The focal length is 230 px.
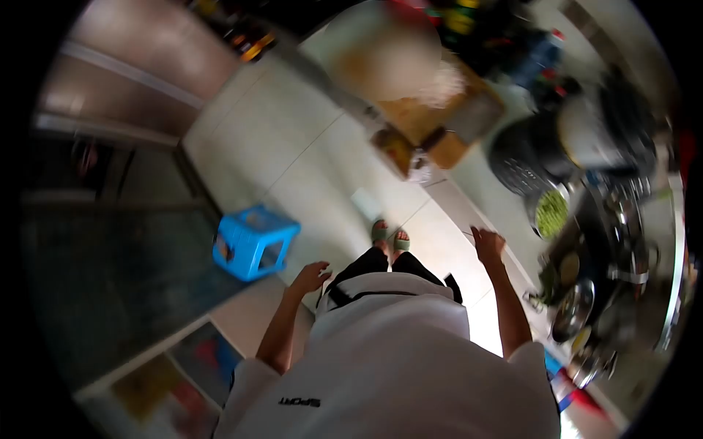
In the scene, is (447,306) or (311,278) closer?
(447,306)

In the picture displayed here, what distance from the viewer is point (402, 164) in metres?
0.733

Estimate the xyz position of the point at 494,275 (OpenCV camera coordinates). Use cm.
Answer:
(33.3, 15.4, 47.0)

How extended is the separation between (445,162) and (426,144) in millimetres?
72

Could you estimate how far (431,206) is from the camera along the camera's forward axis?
4.317ft

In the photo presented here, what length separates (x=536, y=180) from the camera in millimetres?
414

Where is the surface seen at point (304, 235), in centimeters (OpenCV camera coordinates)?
(-37.2, 14.8, 145.3)

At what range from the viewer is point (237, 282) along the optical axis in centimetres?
126.5

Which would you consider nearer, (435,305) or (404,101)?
(435,305)

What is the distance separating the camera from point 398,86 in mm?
565

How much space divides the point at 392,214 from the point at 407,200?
0.135 meters

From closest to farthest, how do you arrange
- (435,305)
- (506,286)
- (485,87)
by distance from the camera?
(435,305), (506,286), (485,87)

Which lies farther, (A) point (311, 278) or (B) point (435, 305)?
(A) point (311, 278)

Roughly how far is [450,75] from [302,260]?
1.330 metres

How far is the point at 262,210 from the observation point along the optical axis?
141.5 centimetres

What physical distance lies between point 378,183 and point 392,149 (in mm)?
652

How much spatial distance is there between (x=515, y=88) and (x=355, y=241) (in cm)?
122.7

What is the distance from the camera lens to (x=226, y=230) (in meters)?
1.096

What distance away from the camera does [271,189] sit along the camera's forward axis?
4.862ft

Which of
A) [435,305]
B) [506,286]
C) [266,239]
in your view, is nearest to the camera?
[435,305]

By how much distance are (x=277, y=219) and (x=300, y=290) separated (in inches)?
39.91

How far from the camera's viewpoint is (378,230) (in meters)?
1.393

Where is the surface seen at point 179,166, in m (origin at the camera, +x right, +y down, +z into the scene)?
(-1.623, -0.417, 1.496)
